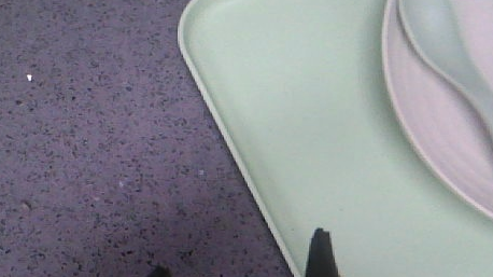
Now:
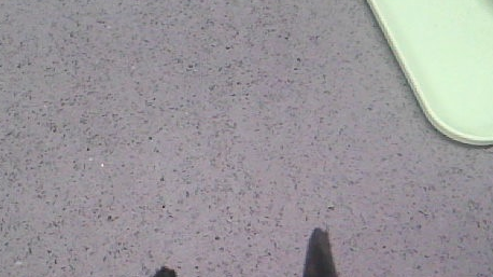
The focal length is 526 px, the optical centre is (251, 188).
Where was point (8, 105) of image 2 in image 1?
out of view
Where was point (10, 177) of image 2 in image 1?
out of view
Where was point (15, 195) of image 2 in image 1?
out of view
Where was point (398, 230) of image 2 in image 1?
out of view
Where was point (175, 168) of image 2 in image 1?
out of view
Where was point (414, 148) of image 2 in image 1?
out of view
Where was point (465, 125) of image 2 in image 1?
out of view
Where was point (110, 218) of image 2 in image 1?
out of view
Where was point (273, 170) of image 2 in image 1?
out of view
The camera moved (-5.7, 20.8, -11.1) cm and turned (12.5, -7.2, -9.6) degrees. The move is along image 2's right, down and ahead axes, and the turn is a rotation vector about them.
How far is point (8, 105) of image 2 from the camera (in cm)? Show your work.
Match in image 1: out of view, so can't triangulate
Estimated depth ≈ 36.4 cm
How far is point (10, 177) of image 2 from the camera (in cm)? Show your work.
Match in image 1: out of view, so can't triangulate
Estimated depth ≈ 33.7 cm
